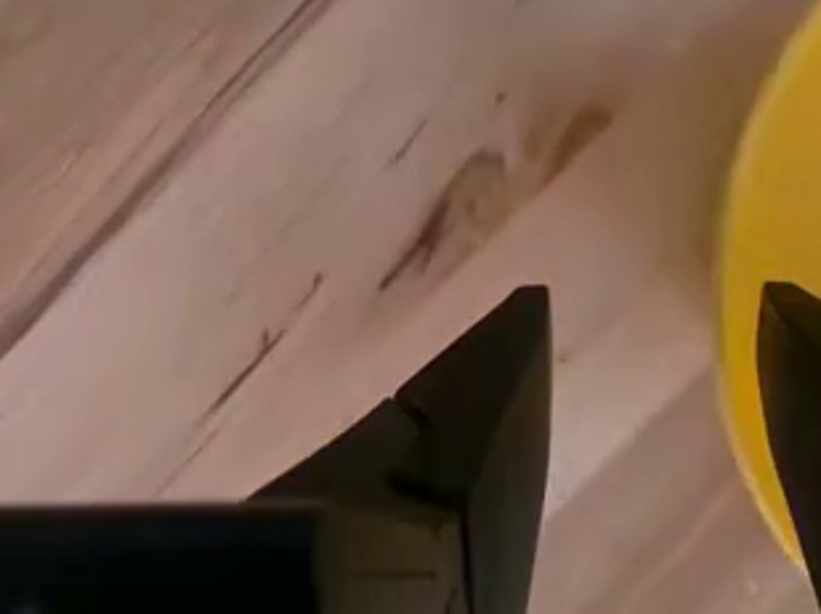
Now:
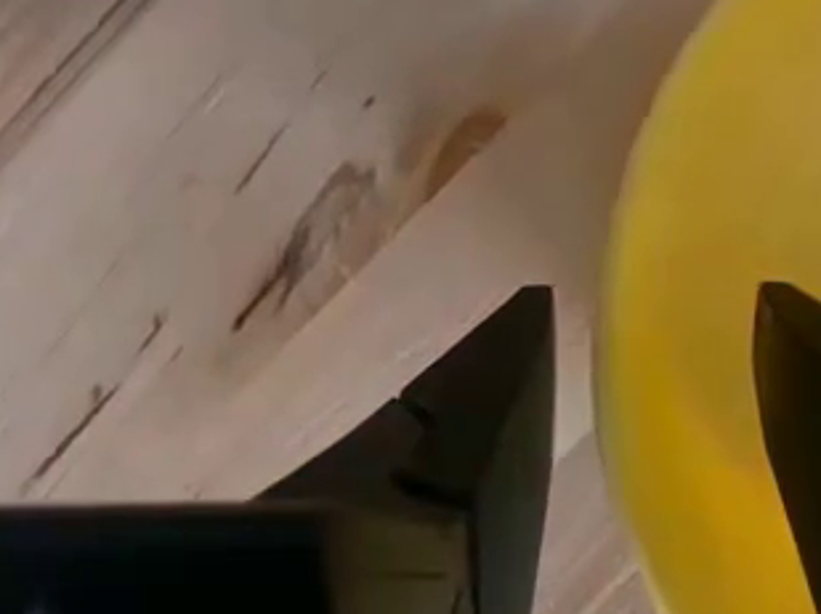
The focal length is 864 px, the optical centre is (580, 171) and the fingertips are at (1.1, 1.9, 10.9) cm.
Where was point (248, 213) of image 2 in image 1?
[395, 189]
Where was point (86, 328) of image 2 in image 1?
[257, 282]
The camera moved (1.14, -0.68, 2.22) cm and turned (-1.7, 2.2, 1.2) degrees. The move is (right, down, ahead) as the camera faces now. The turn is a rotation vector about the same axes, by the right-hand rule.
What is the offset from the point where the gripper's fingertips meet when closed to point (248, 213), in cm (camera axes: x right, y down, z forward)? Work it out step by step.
Match in image 1: (395, 189)
Lens distortion: small
With the camera's turn undone = (395, 189) rotated by (1.7, -2.2, -1.2) degrees = (360, 168)
Shift in x = 360 − 248 = 112 px
Pixels from centre = 360 − 580 = -220 px
Depth = (focal length × move right − pixels from centre × move ahead) ÷ shift = (864 × 1.14 − (-220) × 2.22) ÷ 112 = (984.96 − (-488.4)) ÷ 112 = 1473.36 ÷ 112 = 13.2 cm
Right of the camera = (x − centre x) × depth ÷ focal length = (248 − 580) × 13.2 ÷ 864 = -5.1 cm
Down from the camera = (y − centre y) × depth ÷ focal length = (213 − 171) × 13.2 ÷ 864 = 0.6 cm
Offset = (right, down, depth) − fingertips = (-5.1, 0.6, 13.2) − (1.1, 1.9, 10.9) = (-6.2, -1.3, 2.3) cm
Between the fingers? no
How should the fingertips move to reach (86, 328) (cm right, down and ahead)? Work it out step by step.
Match in image 1: (257, 282)
Lens distortion: small
With the camera's turn undone = (257, 282) rotated by (1.7, -2.2, -1.2) degrees = (222, 265)
Shift in x = 222 − 86 = 136 px
Pixels from centre = 222 − 580 = -358 px
Depth = (focal length × move right − pixels from centre × move ahead) ÷ shift = (864 × 1.14 − (-358) × 2.22) ÷ 136 = (984.96 − (-794.76)) ÷ 136 = 1779.72 ÷ 136 = 13.1 cm
Right of the camera = (x − centre x) × depth ÷ focal length = (86 − 580) × 13.1 ÷ 864 = -7.5 cm
Down from the camera = (y − centre y) × depth ÷ focal length = (328 − 171) × 13.1 ÷ 864 = 2.4 cm
Offset = (right, down, depth) − fingertips = (-7.5, 2.4, 13.1) − (1.1, 1.9, 10.9) = (-8.6, 0.5, 2.2) cm
Between the fingers? no
